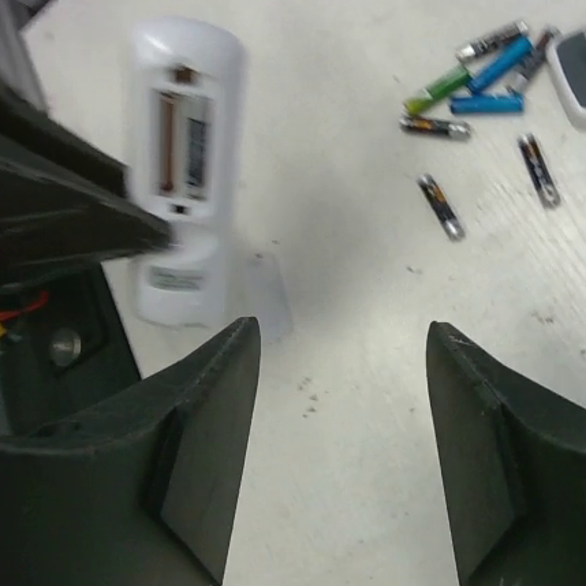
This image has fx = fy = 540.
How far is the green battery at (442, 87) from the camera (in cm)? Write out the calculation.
Physical size ≈ 4.4 cm
Edges: (407, 112), (468, 70)
Size in pixels = √((468 − 407)² + (112 − 70)²) = 74 px
Distance from the camera = focal length × physical size ÷ size in pixels = 540 × 4.4 ÷ 74 = 32.1 cm
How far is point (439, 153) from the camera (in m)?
0.332
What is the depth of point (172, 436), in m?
0.075
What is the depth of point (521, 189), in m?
0.309
